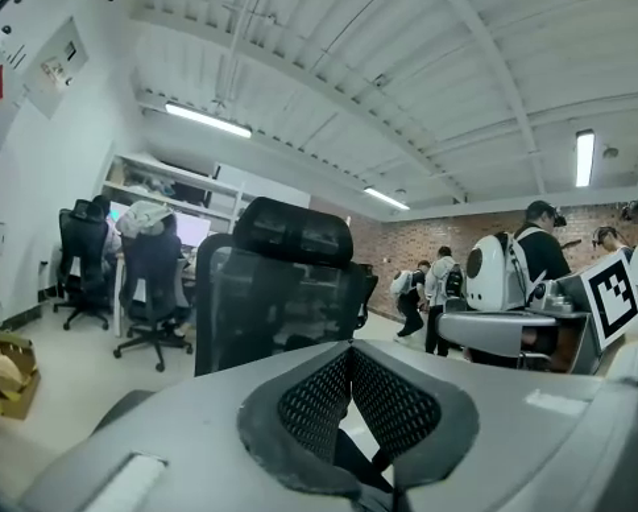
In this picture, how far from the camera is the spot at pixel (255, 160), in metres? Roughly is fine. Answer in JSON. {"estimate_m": 3.15}
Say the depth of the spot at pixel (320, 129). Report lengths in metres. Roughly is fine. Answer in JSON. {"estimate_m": 2.45}
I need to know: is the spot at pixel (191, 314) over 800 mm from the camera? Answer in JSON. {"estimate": true}
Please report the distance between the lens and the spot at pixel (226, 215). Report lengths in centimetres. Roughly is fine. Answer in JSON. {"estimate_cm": 259}
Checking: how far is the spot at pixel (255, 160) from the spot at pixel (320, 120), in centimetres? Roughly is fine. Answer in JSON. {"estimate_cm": 144}
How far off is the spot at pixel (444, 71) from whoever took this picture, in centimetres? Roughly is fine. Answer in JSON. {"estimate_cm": 110}
